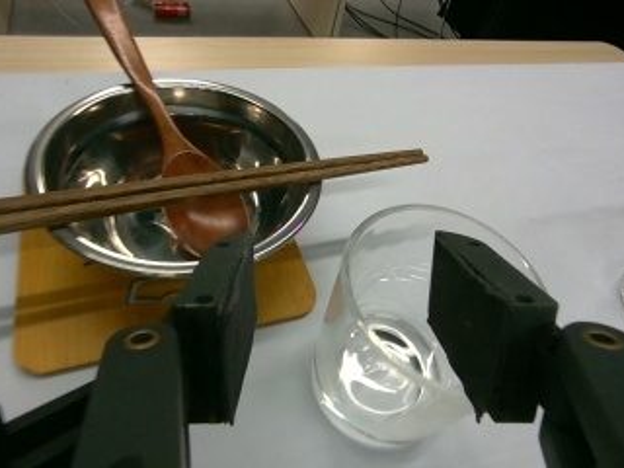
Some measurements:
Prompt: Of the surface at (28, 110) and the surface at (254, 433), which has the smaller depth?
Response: surface at (254, 433)

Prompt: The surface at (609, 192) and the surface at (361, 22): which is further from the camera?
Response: surface at (361, 22)

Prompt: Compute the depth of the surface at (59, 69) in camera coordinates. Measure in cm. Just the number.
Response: 34.5

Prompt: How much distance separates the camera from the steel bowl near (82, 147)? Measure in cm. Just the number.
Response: 21.6

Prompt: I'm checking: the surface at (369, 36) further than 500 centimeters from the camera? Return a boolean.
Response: false

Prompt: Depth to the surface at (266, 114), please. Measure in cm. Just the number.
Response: 24.3

